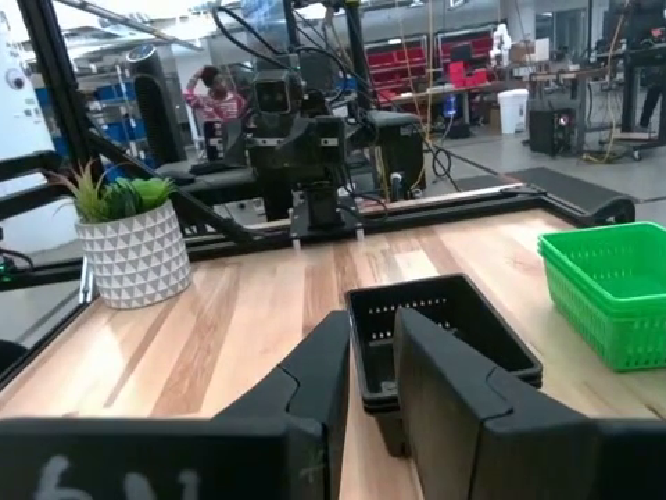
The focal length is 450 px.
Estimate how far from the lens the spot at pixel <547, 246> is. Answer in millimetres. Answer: 434
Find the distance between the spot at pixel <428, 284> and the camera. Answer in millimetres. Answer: 420
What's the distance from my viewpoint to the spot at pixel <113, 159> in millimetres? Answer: 688
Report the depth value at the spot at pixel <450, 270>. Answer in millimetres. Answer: 588
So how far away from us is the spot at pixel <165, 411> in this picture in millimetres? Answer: 407
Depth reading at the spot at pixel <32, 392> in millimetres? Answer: 470
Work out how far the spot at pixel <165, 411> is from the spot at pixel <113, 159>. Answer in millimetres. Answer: 446
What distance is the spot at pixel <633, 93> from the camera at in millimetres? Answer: 3932
